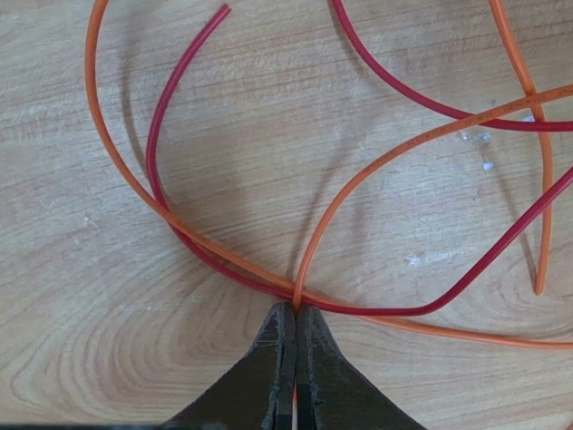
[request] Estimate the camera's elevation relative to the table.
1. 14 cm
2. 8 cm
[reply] 1. 14 cm
